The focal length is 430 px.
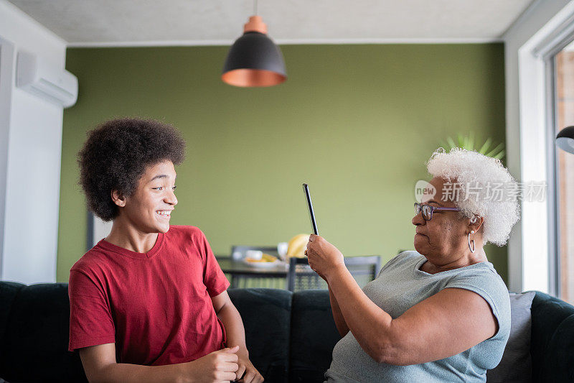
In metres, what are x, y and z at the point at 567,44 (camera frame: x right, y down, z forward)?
(2.10, -1.10, 3.22)

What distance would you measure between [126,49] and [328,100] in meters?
2.12

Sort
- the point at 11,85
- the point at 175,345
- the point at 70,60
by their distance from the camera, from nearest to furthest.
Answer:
the point at 175,345 → the point at 11,85 → the point at 70,60

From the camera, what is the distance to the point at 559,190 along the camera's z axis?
3412 millimetres

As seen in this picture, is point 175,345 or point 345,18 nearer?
point 175,345

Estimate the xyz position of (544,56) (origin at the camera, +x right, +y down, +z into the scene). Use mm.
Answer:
(2144, -1121, 3564)

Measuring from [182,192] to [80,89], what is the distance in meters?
1.50

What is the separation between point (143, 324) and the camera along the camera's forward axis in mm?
1217

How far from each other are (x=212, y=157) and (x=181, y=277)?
10.0 feet

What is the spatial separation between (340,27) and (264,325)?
3.02 m

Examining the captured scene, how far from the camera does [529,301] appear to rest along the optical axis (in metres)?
1.54

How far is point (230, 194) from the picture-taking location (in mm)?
4270

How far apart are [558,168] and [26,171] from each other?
178 inches

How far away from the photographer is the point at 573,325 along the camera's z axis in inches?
49.6

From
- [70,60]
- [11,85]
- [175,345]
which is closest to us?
[175,345]

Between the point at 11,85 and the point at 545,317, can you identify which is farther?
the point at 11,85

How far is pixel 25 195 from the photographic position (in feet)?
12.6

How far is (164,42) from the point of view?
4297 mm

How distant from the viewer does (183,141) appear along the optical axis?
1507 millimetres

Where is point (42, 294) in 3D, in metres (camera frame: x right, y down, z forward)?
(-1.01, 0.43, 1.77)

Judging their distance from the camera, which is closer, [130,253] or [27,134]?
[130,253]

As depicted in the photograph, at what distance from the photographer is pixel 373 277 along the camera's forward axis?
2.56 meters

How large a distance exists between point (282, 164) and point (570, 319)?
3140 mm
